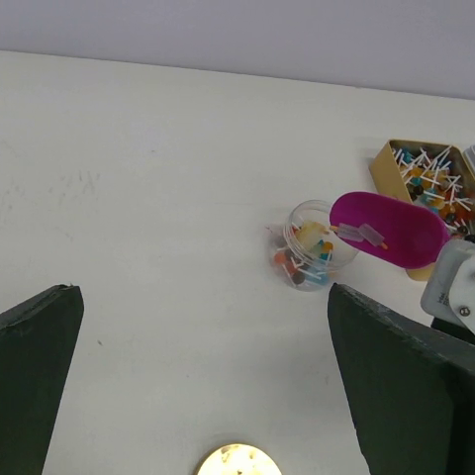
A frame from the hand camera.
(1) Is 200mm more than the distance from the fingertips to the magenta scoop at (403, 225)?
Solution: nope
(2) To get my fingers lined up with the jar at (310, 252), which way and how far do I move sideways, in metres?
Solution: That's 0.11m to the right.
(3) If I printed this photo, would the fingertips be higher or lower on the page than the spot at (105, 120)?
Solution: The fingertips are lower in the photo.
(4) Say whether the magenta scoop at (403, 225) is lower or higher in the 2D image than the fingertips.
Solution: The magenta scoop at (403, 225) is higher in the 2D image.
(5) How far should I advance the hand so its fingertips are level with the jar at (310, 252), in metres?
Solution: Estimated 0.21m.
